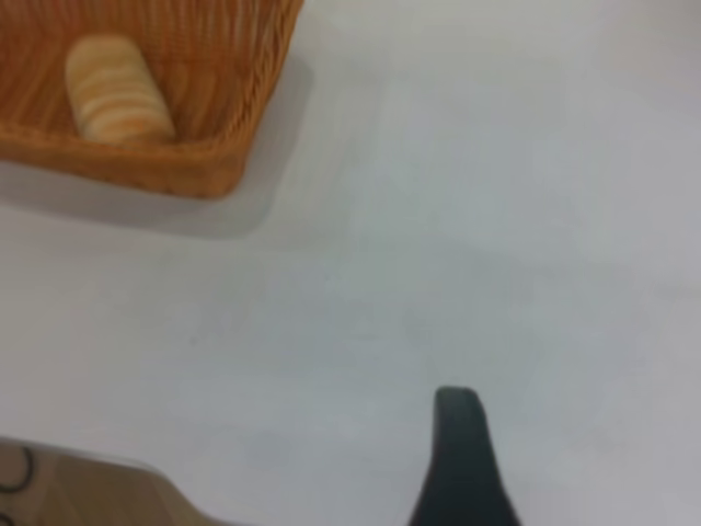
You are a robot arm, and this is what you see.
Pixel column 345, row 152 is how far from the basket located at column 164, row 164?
Around 160 mm.
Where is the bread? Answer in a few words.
In the wicker basket
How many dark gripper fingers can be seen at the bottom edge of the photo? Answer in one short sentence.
One dark gripper finger can be seen.
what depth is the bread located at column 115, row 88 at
Around 514 mm.
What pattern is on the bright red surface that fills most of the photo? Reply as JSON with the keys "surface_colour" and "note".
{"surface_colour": "white", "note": "The surface is not bright red; it is plain white or pale grey with no clear pattern."}
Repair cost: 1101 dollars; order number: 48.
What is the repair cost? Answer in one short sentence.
The repair cost is 1101 dollars.
